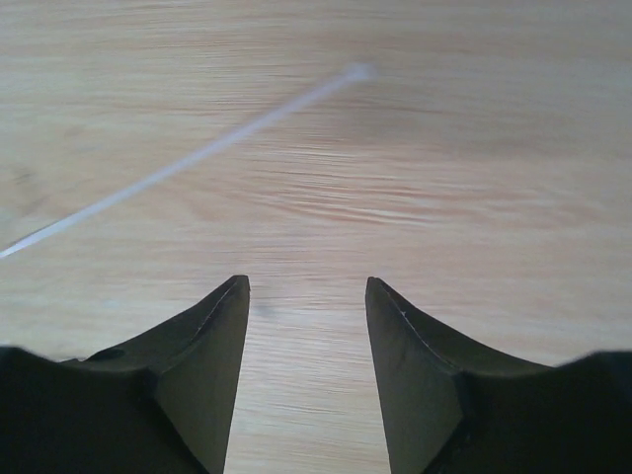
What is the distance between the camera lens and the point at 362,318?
0.230 metres

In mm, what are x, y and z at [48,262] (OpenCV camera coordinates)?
(-171, 15, 244)

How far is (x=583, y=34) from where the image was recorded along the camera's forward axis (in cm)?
17.6

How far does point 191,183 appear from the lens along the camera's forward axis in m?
0.219

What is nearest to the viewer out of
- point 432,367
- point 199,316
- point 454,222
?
point 432,367

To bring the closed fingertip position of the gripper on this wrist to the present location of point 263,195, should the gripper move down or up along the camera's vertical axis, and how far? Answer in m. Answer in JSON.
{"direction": "up", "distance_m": 0.043}

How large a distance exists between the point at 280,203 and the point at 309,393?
125mm

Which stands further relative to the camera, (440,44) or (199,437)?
(440,44)

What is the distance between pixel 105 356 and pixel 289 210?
0.152m

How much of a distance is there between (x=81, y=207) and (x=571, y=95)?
10.72 inches

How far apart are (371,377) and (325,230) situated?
0.323 feet

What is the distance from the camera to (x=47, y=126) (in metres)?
0.219

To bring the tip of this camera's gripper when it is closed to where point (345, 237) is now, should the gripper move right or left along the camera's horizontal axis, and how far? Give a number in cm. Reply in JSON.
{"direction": "right", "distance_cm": 2.1}

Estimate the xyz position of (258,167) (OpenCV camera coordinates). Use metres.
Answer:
(-0.033, -0.039, 0.212)

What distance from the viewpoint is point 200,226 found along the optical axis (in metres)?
0.225

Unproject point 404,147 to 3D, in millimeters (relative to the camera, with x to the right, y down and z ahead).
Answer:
(44, -47, 200)

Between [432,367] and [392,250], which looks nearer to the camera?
[432,367]

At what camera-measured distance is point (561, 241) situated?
0.204 m

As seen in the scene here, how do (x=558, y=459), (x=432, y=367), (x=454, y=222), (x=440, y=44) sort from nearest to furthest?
(x=558, y=459)
(x=432, y=367)
(x=440, y=44)
(x=454, y=222)

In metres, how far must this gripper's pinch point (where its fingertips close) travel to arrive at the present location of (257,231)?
0.082

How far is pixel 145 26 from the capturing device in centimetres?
19.7

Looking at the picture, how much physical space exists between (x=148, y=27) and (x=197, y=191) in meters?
0.087

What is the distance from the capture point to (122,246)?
0.235 metres

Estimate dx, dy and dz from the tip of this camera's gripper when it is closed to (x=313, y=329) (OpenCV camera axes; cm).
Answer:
(0.3, 3.7, 8.7)

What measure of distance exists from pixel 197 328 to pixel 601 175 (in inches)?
8.10

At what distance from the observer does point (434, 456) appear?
7.3cm
